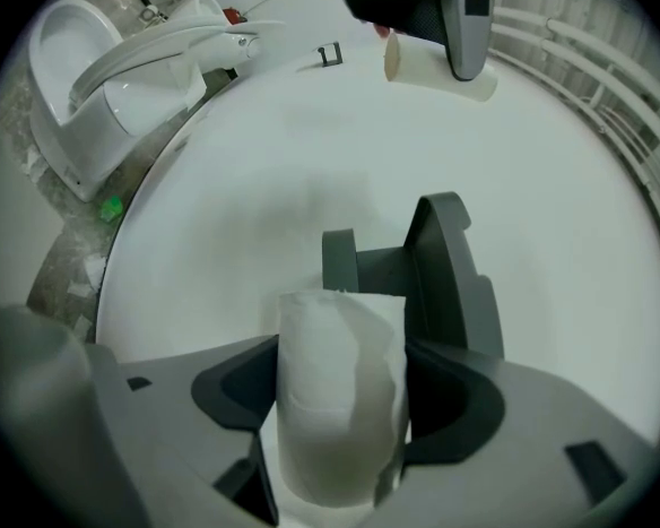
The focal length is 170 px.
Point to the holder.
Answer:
(434, 271)

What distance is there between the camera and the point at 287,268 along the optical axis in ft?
0.68

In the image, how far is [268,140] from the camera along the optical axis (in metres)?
0.30

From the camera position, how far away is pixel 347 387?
0.07 m

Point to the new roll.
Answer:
(338,441)

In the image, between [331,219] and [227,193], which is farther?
[227,193]

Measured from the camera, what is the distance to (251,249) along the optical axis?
0.751 feet

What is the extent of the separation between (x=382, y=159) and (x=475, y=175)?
13.9 cm

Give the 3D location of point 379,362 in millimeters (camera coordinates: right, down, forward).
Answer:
(21, 43, 68)

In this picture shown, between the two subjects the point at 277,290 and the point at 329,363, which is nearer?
the point at 329,363

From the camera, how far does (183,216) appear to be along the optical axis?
0.30 m

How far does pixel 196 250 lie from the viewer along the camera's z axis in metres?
0.26

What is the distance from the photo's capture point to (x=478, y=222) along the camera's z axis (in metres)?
0.16

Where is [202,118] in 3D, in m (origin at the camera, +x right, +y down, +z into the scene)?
(-0.465, -0.509, 0.410)

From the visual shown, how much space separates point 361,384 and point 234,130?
56.9cm

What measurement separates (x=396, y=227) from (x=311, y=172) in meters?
0.16

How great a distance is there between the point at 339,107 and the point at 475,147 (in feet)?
0.98

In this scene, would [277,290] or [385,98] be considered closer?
[277,290]

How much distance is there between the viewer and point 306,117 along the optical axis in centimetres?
31.1
